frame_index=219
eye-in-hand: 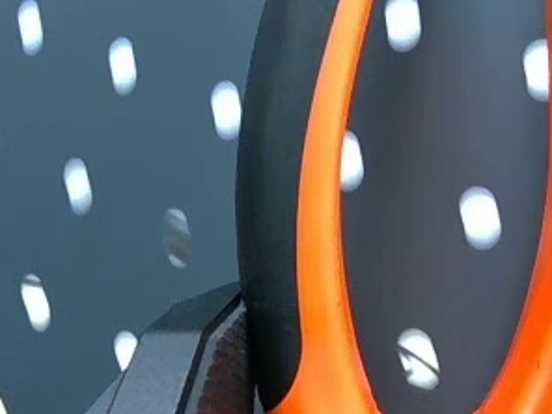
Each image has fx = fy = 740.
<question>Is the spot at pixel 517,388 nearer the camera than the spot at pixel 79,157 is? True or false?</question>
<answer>true</answer>
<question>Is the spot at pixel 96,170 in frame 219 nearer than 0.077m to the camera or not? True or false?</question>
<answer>false</answer>
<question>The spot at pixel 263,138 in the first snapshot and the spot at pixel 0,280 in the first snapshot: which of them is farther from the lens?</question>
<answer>The spot at pixel 0,280 in the first snapshot is farther.</answer>
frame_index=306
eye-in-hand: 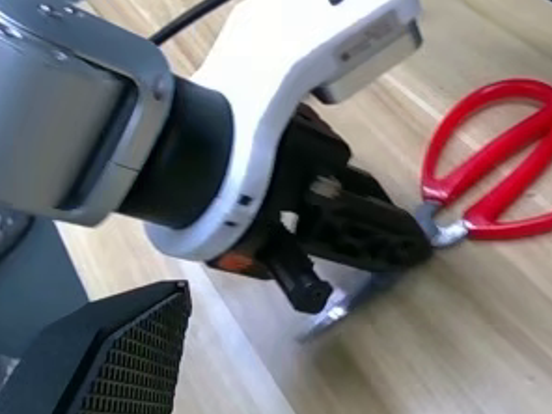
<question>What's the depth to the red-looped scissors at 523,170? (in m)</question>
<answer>0.320m or so.</answer>
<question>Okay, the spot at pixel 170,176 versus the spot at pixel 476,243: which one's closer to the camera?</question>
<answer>The spot at pixel 170,176 is closer.</answer>
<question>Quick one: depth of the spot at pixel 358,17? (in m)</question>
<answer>It's roughly 0.231m from the lens.</answer>
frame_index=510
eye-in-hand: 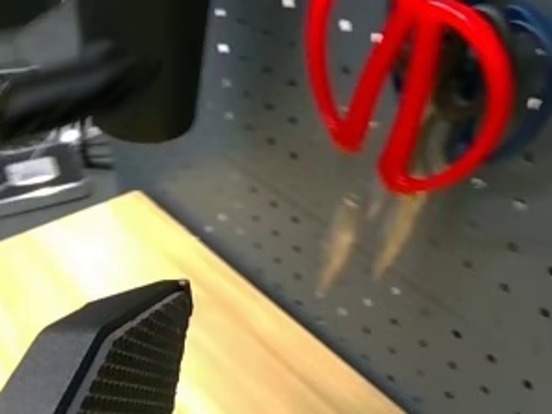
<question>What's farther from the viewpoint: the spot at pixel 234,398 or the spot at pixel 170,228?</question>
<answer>The farther one is the spot at pixel 170,228.</answer>
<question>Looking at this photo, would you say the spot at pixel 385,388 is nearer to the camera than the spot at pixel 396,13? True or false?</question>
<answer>false</answer>
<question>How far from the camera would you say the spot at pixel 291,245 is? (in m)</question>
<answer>The depth is 0.498m.</answer>
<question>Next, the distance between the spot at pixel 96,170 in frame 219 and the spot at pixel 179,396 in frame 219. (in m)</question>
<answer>Looks like 0.075m.</answer>
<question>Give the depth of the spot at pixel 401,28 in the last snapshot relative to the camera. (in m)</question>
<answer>Maybe 0.266m.</answer>
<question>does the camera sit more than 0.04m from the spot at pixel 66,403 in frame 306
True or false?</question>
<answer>true</answer>
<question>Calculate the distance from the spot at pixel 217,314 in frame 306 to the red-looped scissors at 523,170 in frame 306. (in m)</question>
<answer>Estimated: 0.153m.</answer>
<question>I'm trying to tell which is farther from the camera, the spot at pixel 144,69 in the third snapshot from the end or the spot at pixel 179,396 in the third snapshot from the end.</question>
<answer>The spot at pixel 144,69 in the third snapshot from the end is the farther one.</answer>
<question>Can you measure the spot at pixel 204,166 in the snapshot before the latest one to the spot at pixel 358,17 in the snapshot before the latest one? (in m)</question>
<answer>Just about 0.067m.</answer>
